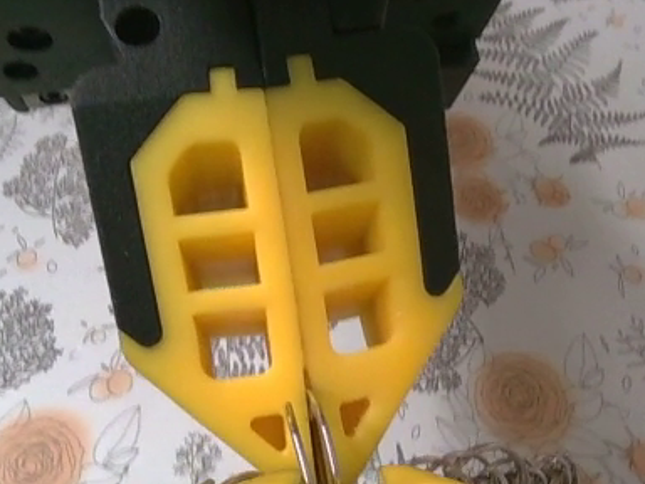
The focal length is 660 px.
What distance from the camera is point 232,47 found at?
3.70 inches

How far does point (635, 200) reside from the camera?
333 millimetres

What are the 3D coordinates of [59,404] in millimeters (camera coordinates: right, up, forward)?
(-106, -65, 266)

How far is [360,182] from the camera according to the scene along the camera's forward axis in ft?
0.34

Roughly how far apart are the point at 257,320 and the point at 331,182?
2.6cm

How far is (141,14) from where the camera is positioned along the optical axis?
0.10 metres

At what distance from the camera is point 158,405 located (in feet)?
0.87

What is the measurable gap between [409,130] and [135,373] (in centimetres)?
21.0

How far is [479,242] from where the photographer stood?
0.32 m

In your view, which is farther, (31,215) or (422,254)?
(31,215)

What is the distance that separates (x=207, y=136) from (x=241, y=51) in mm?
13

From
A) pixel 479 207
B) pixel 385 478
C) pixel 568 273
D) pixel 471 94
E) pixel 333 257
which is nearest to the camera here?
pixel 385 478

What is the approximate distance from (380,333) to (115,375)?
0.20m

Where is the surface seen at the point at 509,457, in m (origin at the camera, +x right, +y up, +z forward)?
(0.074, -0.085, 0.255)

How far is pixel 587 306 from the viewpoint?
0.30 m

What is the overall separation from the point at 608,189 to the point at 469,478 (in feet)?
0.57

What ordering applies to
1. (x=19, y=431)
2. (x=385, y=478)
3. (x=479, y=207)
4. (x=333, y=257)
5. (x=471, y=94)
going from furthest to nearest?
(x=471, y=94) → (x=479, y=207) → (x=19, y=431) → (x=333, y=257) → (x=385, y=478)

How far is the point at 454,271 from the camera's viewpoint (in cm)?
10.1

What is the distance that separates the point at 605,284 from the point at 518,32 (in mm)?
187

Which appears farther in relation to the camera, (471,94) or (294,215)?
(471,94)

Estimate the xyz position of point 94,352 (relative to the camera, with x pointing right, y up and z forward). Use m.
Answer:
(-0.096, -0.047, 0.279)

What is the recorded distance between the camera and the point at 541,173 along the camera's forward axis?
1.122ft

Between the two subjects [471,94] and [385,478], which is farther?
[471,94]
